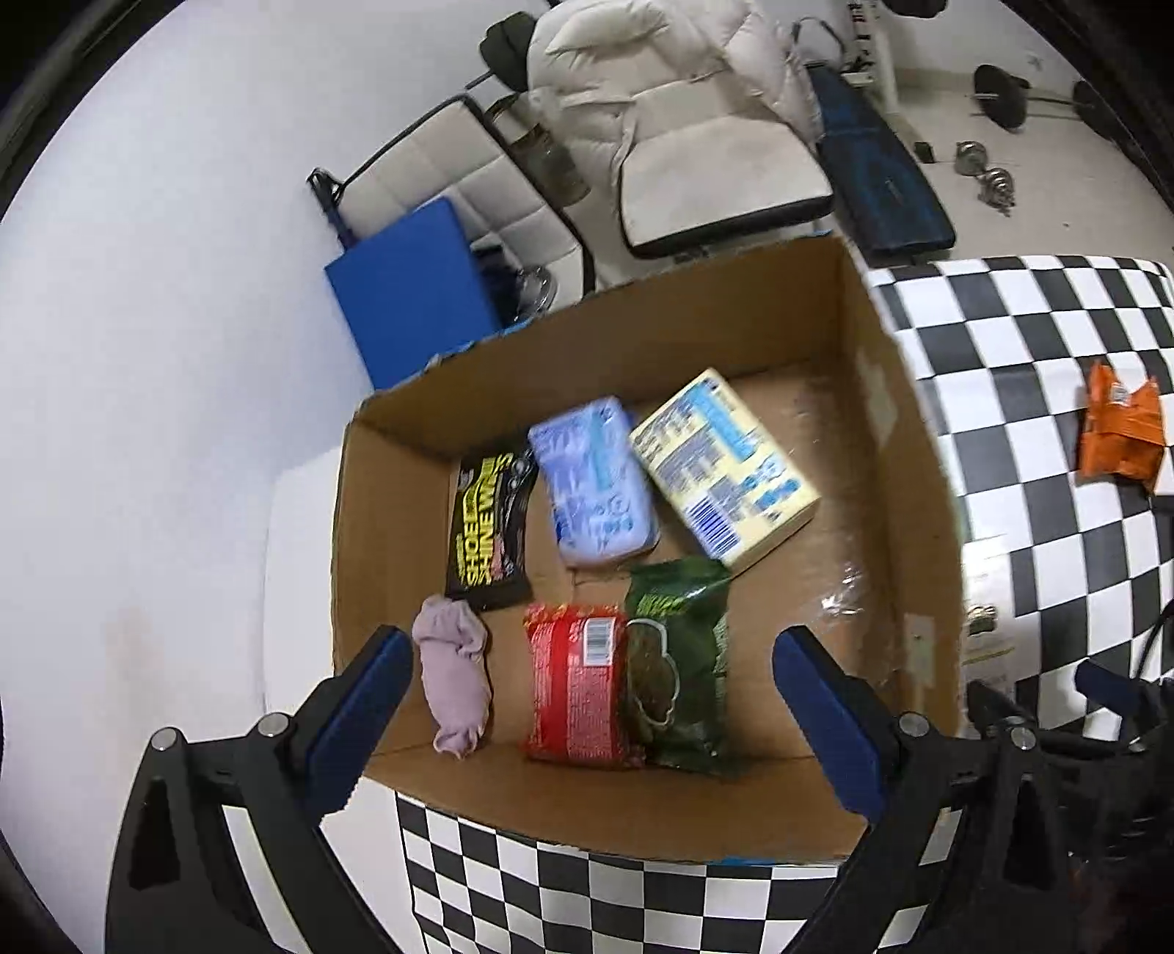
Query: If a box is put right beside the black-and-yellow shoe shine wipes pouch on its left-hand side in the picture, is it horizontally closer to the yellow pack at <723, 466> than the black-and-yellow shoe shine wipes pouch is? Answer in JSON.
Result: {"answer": "no"}
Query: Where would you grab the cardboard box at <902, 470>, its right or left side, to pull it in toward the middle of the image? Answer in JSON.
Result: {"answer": "left"}
